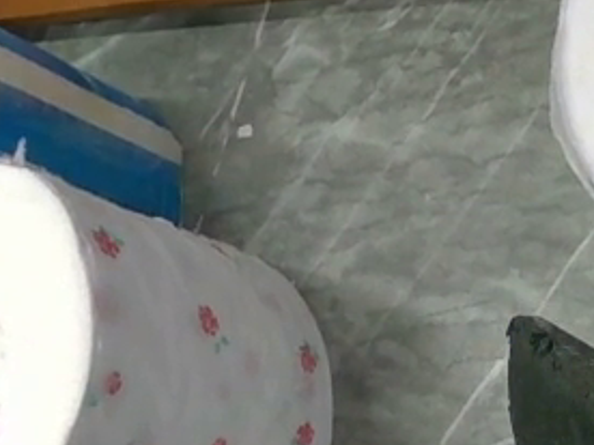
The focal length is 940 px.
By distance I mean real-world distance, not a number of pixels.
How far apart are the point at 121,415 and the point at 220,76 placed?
0.186 m

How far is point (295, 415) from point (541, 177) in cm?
10.8

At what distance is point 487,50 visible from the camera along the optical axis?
31.7 cm

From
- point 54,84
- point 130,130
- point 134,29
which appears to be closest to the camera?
point 54,84

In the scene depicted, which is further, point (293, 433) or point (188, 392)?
point (293, 433)

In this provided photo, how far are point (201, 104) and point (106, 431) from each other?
186mm

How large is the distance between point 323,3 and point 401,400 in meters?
0.156

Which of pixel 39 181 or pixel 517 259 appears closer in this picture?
pixel 39 181

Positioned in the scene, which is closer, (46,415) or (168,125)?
(46,415)

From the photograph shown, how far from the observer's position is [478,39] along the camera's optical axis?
320 mm

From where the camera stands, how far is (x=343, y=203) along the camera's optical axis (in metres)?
0.334

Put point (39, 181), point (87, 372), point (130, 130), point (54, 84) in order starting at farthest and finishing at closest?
point (130, 130) → point (54, 84) → point (39, 181) → point (87, 372)

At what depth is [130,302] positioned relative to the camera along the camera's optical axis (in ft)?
0.796

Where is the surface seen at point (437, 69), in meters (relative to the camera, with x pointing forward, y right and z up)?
(0.326, 0.048, 0.053)

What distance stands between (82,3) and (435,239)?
0.660 ft

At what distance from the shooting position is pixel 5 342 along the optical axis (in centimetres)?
24.1

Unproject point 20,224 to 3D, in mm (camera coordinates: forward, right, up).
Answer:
(251, -75, -1)

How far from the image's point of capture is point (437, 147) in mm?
318

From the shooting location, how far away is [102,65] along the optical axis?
42.8 cm

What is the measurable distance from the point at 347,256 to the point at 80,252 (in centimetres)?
11.7

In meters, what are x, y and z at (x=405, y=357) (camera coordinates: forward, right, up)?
(0.306, 0.035, -0.044)

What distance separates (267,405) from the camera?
0.933 feet

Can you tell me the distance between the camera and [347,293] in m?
0.324
